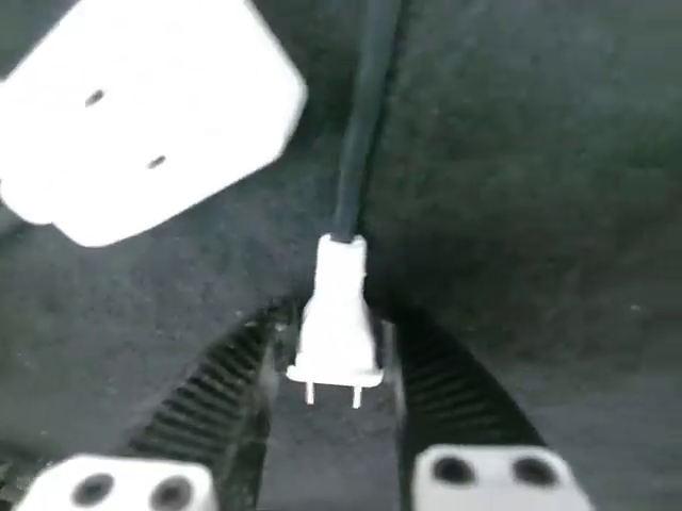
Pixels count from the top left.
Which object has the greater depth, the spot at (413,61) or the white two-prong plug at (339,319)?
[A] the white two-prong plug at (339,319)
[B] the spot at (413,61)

[A] the white two-prong plug at (339,319)

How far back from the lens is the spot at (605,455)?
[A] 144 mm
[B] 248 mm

[A] 144 mm

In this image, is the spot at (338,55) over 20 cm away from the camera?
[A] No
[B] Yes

[A] No

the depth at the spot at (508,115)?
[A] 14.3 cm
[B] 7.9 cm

[B] 7.9 cm

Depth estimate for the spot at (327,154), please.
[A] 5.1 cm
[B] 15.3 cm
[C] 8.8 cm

[C] 8.8 cm

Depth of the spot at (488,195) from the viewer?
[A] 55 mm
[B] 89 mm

[B] 89 mm

